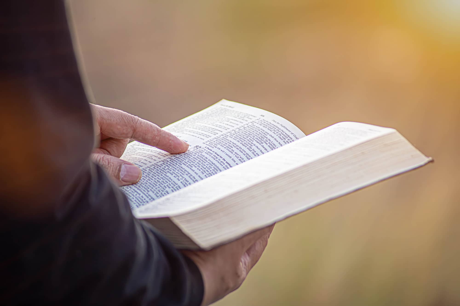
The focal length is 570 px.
Input: What distance is the open book from the camera at? Round it. Answer in a sentence.
Output: I'd estimate 46 cm.
